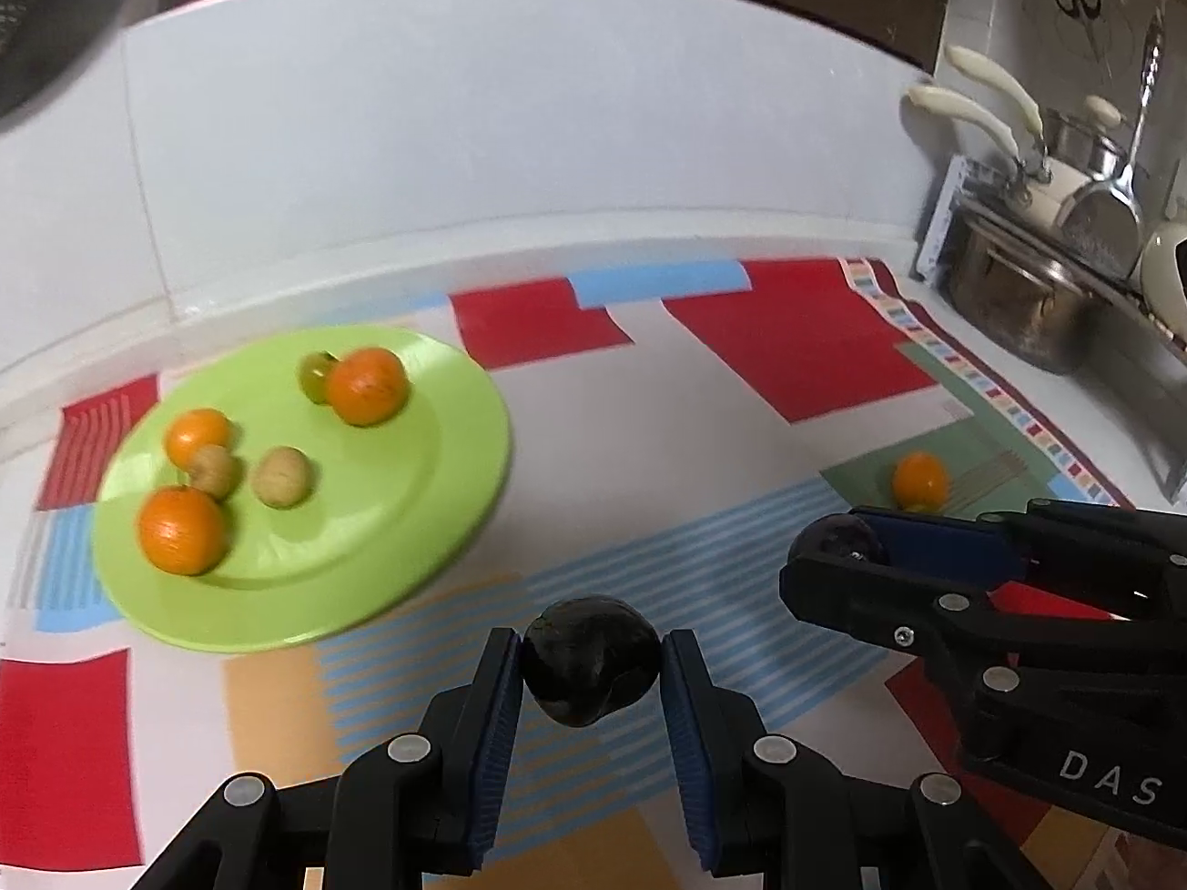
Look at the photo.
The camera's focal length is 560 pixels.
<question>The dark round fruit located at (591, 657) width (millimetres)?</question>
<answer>Around 29 millimetres across.</answer>
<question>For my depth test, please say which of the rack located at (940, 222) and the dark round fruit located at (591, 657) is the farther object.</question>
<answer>That would be the rack.</answer>
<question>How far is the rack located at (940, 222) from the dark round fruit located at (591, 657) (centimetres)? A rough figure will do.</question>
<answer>My estimate is 61 centimetres.</answer>
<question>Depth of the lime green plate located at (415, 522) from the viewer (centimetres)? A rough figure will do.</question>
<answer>About 22 centimetres.</answer>
